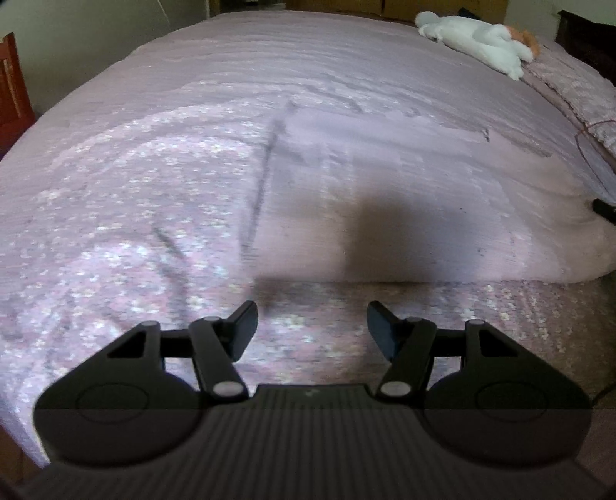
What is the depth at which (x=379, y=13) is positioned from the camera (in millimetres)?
1979

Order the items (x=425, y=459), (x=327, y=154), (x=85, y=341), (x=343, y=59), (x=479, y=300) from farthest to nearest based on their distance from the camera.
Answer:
(x=343, y=59)
(x=327, y=154)
(x=479, y=300)
(x=85, y=341)
(x=425, y=459)

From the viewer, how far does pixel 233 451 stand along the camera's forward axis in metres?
0.040

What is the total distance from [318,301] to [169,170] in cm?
20.0

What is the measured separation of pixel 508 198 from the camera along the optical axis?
26.6cm

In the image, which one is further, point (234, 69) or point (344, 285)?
point (234, 69)

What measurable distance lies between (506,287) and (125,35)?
2.492 metres

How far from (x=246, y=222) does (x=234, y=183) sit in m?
0.051

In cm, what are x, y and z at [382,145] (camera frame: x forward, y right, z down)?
(29.8, 7.8, -10.4)

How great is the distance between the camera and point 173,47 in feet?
1.956

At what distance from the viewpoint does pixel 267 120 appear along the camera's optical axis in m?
0.320

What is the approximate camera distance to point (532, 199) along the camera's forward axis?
0.888 feet

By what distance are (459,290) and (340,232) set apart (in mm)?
104

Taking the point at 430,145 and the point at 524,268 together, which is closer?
the point at 524,268

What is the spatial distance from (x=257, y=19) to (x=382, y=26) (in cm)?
52.0

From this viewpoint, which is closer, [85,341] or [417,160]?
[85,341]

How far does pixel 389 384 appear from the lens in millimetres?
62

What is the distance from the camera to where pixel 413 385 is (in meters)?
0.060

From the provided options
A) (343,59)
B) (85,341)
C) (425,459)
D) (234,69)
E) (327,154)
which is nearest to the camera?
(425,459)

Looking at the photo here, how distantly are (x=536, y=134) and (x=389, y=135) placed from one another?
0.364 m

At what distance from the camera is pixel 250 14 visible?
99.3 cm

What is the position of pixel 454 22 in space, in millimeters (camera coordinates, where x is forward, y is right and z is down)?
(784, 571, -869)

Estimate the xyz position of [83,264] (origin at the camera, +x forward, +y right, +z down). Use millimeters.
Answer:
(186, -193, 20)
